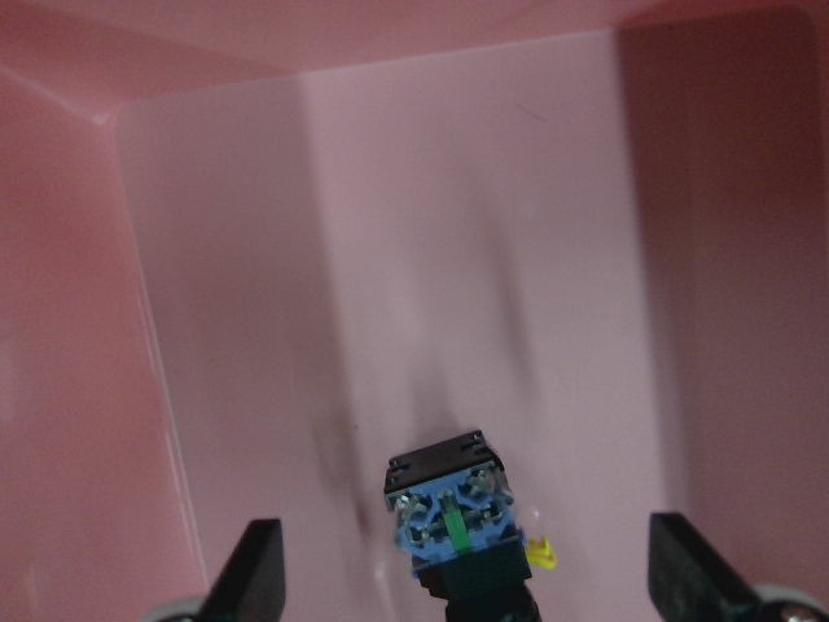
1. How far to the side of the end effector does the pink tray at [77, 325] lie? Use a full sentence.
Seen from the wrist camera, the pink tray at [77, 325] is offset from the fingertips by 4.0 inches to the left.
2. How far would the fingers have to move in a straight line to touch the button at [454, 518]? Use a full sentence.
The Euclidean distance from the gripper fingertips to the button at [454, 518] is 0.5 inches.
3. How big a vertical shift, in the end effector's frame, aims the gripper at the pink tray at [77, 325]? Use a full sentence.
The TCP, moving up or down in the tool frame to center on the pink tray at [77, 325], needs to go 2.1 inches up.
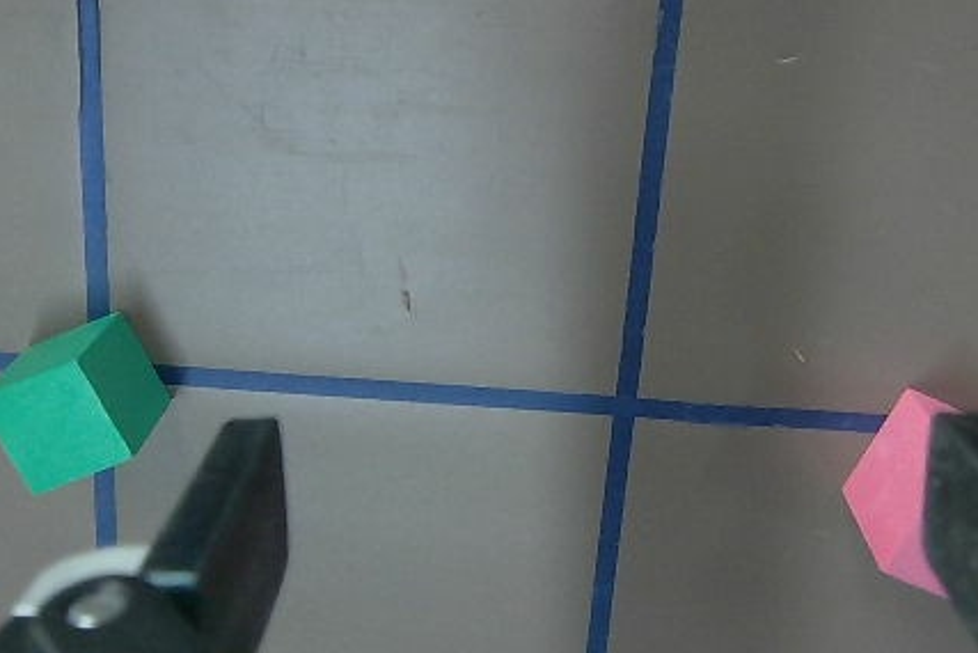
4. How far to the side of the end effector does the green cube at [69, 402] lie? Use a full sentence.
Seen from the wrist camera, the green cube at [69, 402] is offset from the fingertips by 8.0 inches to the left.
5. How far would the fingers have to move in a straight line to touch the pink cube at [896, 482]? Use a full sentence.
The Euclidean distance from the gripper fingertips to the pink cube at [896, 482] is 13.4 inches.
